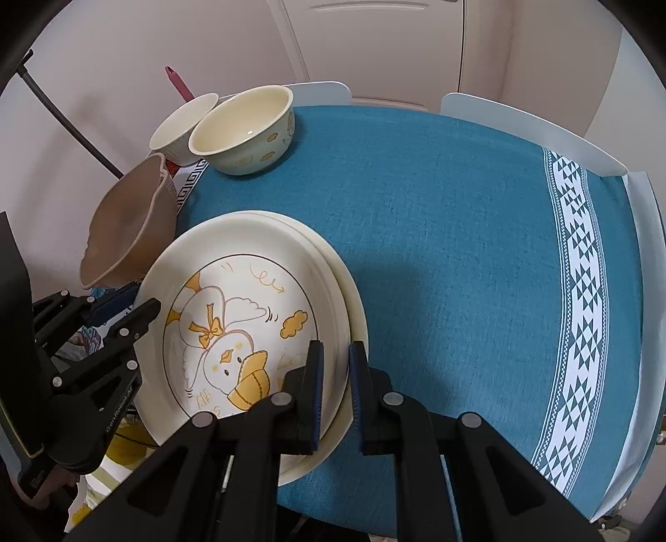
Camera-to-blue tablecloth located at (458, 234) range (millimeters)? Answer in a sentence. The blue tablecloth located at (458, 234) has a depth from the camera of 179mm.
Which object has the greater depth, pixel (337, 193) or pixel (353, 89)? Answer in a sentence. Of the pair pixel (337, 193) and pixel (353, 89), the one farther out is pixel (353, 89).
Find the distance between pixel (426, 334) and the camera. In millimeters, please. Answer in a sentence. The camera sees pixel (426, 334) at a depth of 160mm.
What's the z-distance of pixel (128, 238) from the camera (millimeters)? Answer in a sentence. In this image, the depth of pixel (128, 238) is roughly 252mm.
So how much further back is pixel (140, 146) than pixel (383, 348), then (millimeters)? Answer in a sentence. Subtracting the depth of pixel (383, 348) from that of pixel (140, 146) gives 338mm.
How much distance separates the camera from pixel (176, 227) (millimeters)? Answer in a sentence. In this image, the depth of pixel (176, 227) is roughly 244mm.
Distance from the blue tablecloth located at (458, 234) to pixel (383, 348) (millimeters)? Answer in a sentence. The vector from pixel (383, 348) to the blue tablecloth located at (458, 234) has a length of 104mm.
